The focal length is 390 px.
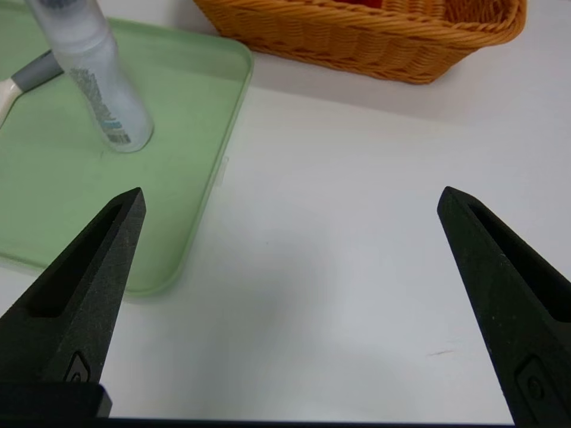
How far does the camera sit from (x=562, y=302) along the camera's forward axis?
8.3cm

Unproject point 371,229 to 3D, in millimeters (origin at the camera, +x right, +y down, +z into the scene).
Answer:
(69, 12, 319)

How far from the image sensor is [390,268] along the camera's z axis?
305mm

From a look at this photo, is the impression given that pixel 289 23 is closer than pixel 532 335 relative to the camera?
No

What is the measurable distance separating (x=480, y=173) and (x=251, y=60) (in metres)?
0.237

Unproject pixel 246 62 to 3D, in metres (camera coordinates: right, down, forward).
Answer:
(-0.040, -0.152, 0.384)

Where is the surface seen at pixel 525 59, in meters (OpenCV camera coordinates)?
(0.245, -0.158, 0.413)

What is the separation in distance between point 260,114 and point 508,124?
0.762ft

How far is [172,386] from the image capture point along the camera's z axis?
25.9 centimetres

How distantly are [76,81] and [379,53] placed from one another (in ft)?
0.823

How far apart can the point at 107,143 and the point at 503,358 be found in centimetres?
32.7

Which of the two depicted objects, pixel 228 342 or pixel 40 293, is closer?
pixel 40 293

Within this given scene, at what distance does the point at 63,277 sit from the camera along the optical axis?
0.080m

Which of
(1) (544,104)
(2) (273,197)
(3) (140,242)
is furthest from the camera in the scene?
(1) (544,104)

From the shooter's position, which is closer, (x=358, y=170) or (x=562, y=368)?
(x=562, y=368)

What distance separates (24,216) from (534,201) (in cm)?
42.8

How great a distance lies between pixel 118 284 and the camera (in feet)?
0.312

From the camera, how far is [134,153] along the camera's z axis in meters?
0.335

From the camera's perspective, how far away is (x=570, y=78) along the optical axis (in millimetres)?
404

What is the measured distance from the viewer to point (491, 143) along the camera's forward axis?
0.364 m

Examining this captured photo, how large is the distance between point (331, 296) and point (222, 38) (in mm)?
274

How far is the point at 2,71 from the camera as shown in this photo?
1.207 feet

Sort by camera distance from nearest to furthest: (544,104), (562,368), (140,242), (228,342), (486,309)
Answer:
(562,368), (486,309), (228,342), (140,242), (544,104)
